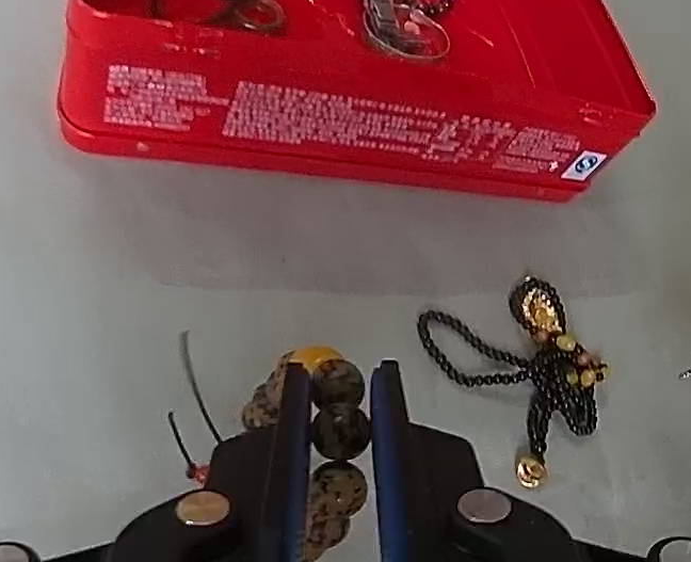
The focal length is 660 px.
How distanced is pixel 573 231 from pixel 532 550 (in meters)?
0.26

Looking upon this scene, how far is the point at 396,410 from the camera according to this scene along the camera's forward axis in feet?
0.34

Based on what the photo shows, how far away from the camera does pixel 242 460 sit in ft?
0.31

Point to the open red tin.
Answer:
(340, 128)

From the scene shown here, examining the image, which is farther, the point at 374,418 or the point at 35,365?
the point at 35,365

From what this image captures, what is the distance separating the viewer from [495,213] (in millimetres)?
294

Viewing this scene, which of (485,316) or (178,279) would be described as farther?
(485,316)

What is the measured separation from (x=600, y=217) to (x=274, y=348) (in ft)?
0.64

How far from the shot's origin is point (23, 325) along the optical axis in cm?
19.2

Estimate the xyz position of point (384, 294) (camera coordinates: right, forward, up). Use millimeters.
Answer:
(15, 251, -5)

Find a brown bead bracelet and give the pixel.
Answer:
[335,432]

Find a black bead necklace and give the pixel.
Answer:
(537, 363)

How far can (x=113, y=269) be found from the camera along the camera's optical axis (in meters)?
0.21

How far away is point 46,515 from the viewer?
0.553 ft

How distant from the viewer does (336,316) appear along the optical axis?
238 millimetres

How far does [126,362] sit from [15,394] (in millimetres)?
38

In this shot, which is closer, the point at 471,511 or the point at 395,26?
the point at 471,511

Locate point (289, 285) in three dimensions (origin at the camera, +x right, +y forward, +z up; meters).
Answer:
(-0.020, 0.237, -0.002)

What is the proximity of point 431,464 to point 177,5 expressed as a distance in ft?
0.84

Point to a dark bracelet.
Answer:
(394,0)

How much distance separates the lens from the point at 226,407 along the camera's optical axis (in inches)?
8.13
